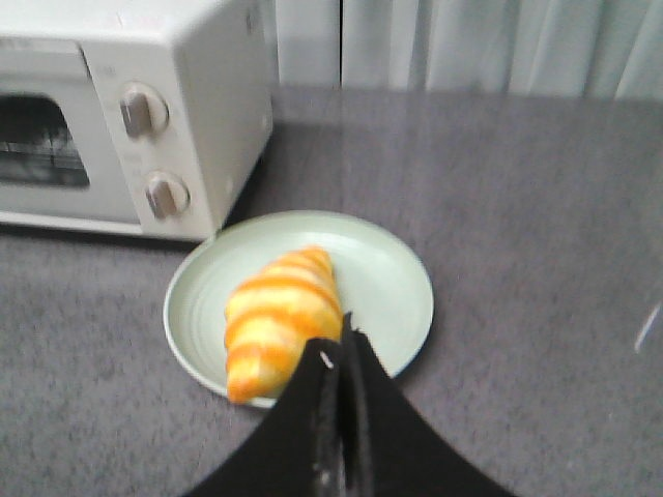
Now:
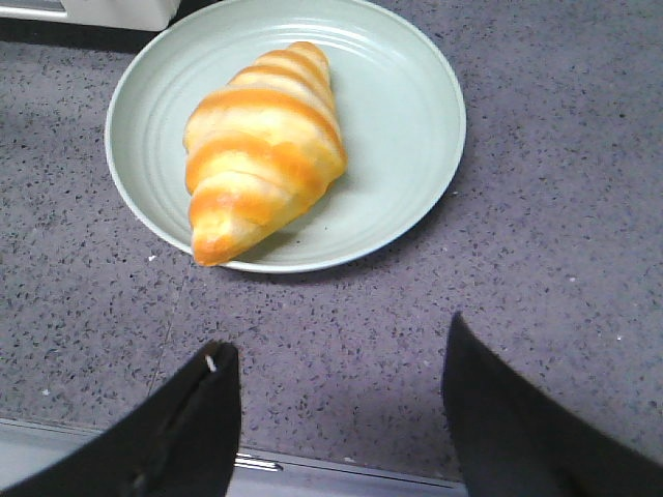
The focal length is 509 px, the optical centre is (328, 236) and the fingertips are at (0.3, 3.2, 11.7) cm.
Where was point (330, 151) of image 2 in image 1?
[333, 318]
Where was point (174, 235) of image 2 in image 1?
[211, 379]
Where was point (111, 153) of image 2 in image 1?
[167, 321]
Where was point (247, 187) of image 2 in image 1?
[272, 342]
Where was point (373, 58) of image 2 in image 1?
[363, 257]
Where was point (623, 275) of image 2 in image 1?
[568, 416]
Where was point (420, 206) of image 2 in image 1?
[403, 359]
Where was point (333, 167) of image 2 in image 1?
[334, 328]
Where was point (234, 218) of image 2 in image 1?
[261, 364]
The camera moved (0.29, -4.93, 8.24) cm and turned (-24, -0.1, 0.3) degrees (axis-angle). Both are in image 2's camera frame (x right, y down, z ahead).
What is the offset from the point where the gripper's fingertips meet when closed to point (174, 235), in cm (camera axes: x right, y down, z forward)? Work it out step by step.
Match in image 1: (211, 379)
Lens distortion: small
Without the rotation = (211, 379) rotated by (24, 0.1, -0.3) degrees = (215, 162)
Shift in y = 162 - 235 = -73 px
Pixels from centre = 162 - 236 = -74 px
Depth = (focal length · move down - pixels from centre · move ahead) / shift = (509 · (-4.93) - (-74) · 8.24) / (-73) = (-2509.37 - (-609.76)) / (-73) = -1899.61 / (-73) = 26.0 cm
Right of the camera = (x - centre x) · depth / focal length = (174 - 328) · 26.0 / 509 = -7.9 cm
Down from the camera = (y - centre y) · depth / focal length = (235 - 236) · 26.0 / 509 = -0.1 cm
Offset = (right, down, depth) - fingertips = (-7.9, -0.1, 26.0) - (0.3, 3.2, 11.7) = (-8.2, -3.3, 14.3) cm
Would the fingertips close on that exact spot? no
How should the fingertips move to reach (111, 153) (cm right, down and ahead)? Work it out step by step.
Match in image 1: (167, 321)
Lens distortion: small
Without the rotation = (167, 321) rotated by (24, 0.1, -0.3) degrees = (165, 105)
Shift in x = 165 - 111 = 54 px
Pixels from centre = 165 - 328 = -163 px
Depth = (focal length · move right - pixels from centre · move ahead) / shift = (509 · 0.29 - (-163) · 8.24) / 54 = (147.61 - (-1343.12)) / 54 = 1490.73 / 54 = 27.6 cm
Right of the camera = (x - centre x) · depth / focal length = (111 - 328) · 27.6 / 509 = -11.8 cm
Down from the camera = (y - centre y) · depth / focal length = (153 - 236) · 27.6 / 509 = -4.5 cm
Offset = (right, down, depth) - fingertips = (-11.8, -4.5, 27.6) - (0.3, 3.2, 11.7) = (-12.1, -7.7, 15.9) cm
Would the fingertips close on that exact spot? no
